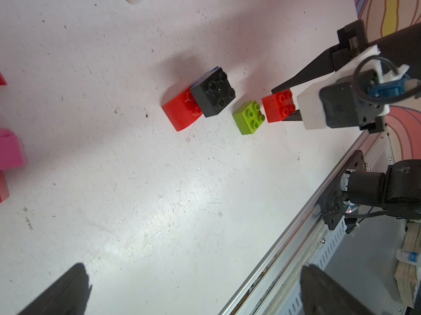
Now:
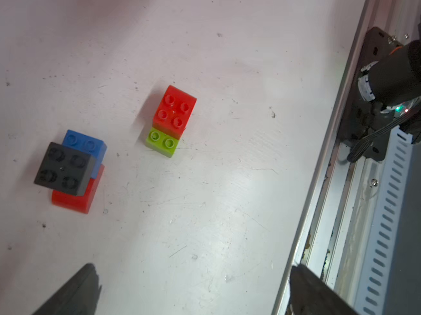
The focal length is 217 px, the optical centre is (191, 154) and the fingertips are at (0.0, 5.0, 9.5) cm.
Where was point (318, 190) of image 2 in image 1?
[296, 225]
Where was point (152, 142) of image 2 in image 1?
[245, 116]
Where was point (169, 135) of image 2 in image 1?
[258, 120]
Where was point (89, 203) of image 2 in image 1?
[185, 126]
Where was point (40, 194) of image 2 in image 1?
[156, 90]
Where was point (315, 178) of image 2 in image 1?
[297, 216]
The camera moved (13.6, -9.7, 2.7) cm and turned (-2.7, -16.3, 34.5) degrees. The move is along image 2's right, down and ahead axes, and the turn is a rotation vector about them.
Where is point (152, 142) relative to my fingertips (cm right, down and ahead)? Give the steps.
Same point in image 1: (245, 116)
Lens distortion: small
Corrected for the turn = (245, 116) rotated by (2.7, 16.3, -34.5) degrees = (275, 55)
Shift in x = 275 − 152 = 123 px
Pixels from centre = 275 − 191 = 84 px
Depth = (focal length × move right − pixels from centre × move ahead) ÷ shift = (217 × 13.6 − 84 × 2.7) ÷ 123 = (2951.2 − 226.8) ÷ 123 = 2724.4 ÷ 123 = 22.1 cm
Right of the camera = (x − centre x) × depth ÷ focal length = (152 − 191) × 22.1 ÷ 217 = -4.0 cm
Down from the camera = (y − centre y) × depth ÷ focal length = (142 − 154) × 22.1 ÷ 217 = -1.2 cm
From the fingertips = (right, down, depth) − fingertips = (-4.0, -1.2, 22.1) − (0.0, 5.0, 9.5) = (-4.0, -6.2, 12.6) cm
Between the fingers? no
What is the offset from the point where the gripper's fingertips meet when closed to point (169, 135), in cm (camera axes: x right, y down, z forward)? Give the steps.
Same point in image 1: (258, 120)
Lens distortion: small
Corrected for the turn = (258, 120) rotated by (2.7, 16.3, -34.5) degrees = (291, 49)
Shift in x = 291 − 169 = 122 px
Pixels from centre = 291 − 191 = 100 px
Depth = (focal length × move right − pixels from centre × move ahead) ÷ shift = (217 × 13.6 − 100 × 2.7) ÷ 122 = (2951.2 − 270) ÷ 122 = 2681.2 ÷ 122 = 22.0 cm
Right of the camera = (x − centre x) × depth ÷ focal length = (169 − 191) × 22.0 ÷ 217 = -2.2 cm
Down from the camera = (y − centre y) × depth ÷ focal length = (135 − 154) × 22.0 ÷ 217 = -1.9 cm
From the fingertips = (right, down, depth) − fingertips = (-2.2, -1.9, 22.0) − (0.0, 5.0, 9.5) = (-2.2, -6.9, 12.5) cm
Between the fingers? no
